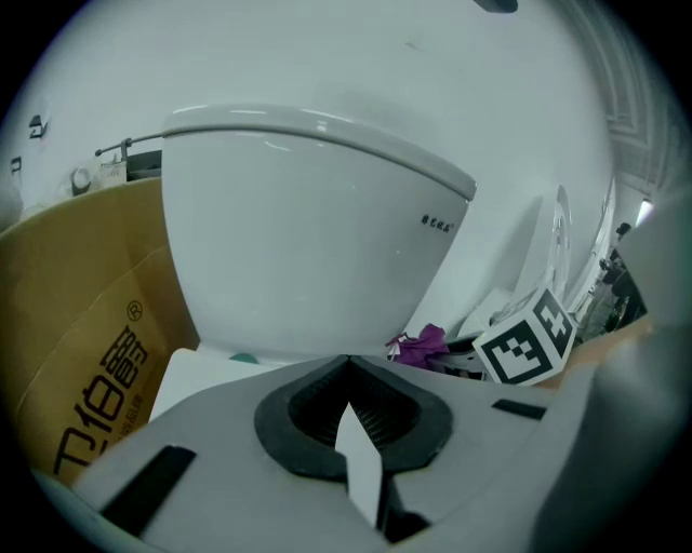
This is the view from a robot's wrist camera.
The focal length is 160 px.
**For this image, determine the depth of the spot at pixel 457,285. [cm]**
Depth: 53 cm.

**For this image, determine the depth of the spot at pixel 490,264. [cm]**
Depth: 50 cm.

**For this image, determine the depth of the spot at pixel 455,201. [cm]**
Depth: 16 cm.

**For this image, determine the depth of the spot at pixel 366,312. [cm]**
Depth: 22 cm.

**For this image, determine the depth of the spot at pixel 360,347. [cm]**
Depth: 26 cm.

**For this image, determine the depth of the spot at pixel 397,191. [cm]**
Depth: 14 cm.

